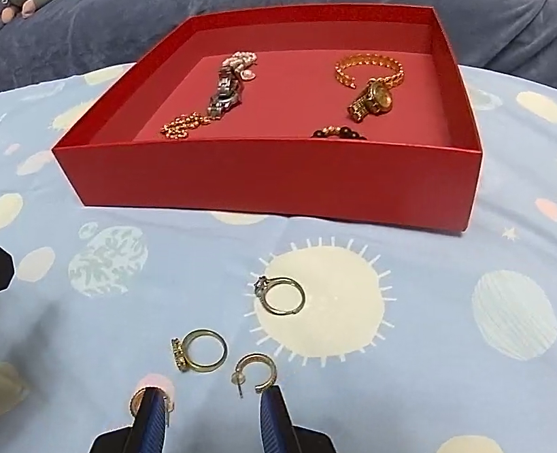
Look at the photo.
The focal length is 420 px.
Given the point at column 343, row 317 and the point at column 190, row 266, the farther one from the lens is the point at column 190, row 266.
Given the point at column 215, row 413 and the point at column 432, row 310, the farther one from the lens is the point at column 432, row 310.
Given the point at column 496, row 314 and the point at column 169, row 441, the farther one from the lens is the point at column 496, row 314.
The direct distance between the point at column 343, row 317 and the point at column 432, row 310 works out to 42 mm.
